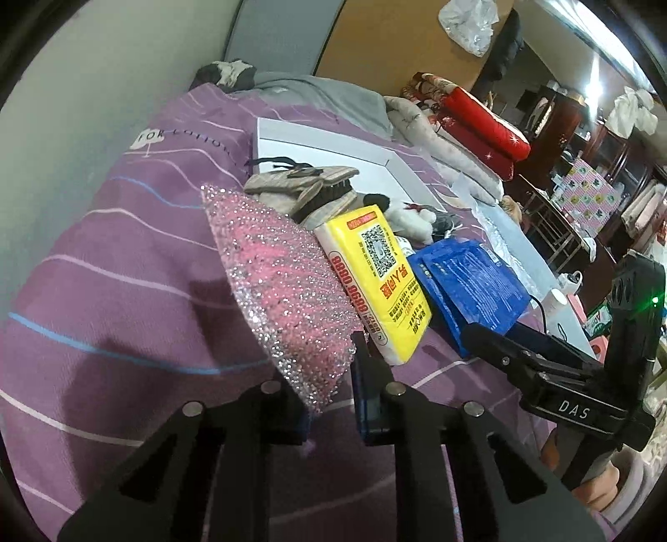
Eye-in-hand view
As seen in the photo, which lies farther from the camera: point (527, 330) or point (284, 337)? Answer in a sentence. It would be point (527, 330).
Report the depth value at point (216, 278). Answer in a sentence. The depth is 150 millimeters.
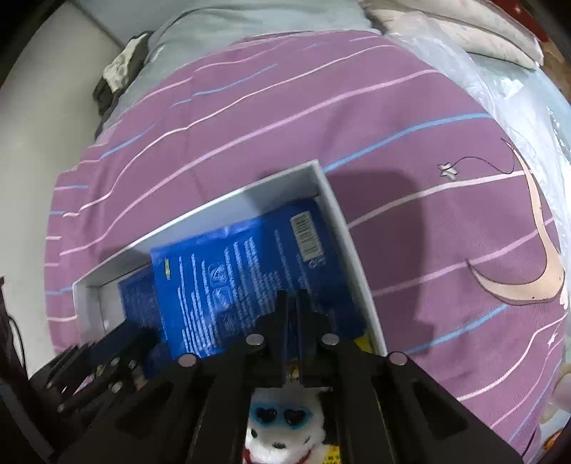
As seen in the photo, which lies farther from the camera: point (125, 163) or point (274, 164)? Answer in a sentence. It would be point (125, 163).
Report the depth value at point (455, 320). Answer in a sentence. The depth is 85 millimeters.
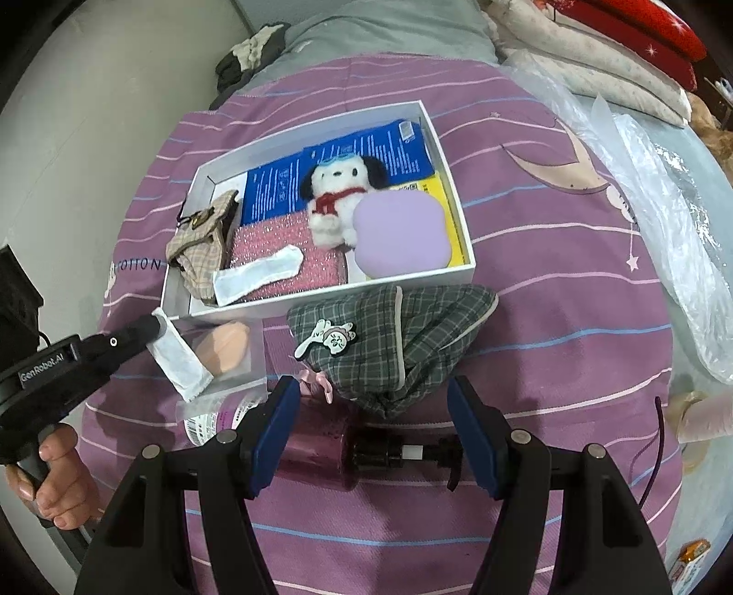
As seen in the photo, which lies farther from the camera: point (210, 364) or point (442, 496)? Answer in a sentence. It would be point (210, 364).
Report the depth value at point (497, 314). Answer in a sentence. The depth is 165 millimeters.
